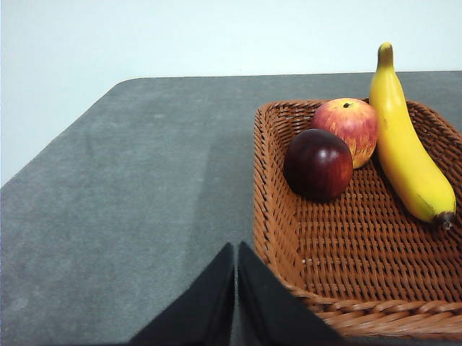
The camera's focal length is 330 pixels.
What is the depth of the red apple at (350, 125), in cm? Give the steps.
True size ≈ 6.8 cm
Opposite edges: (326, 102), (374, 148)
Apparent size = sqrt((374 - 326)^2 + (148 - 102)^2) = 66 px
Distance from the camera = focal length * true size / apparent size = 330 * 6.8 / 66 = 34.0 cm
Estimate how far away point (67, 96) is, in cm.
73.4
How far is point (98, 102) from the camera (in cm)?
61.4
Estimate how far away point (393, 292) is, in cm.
22.9
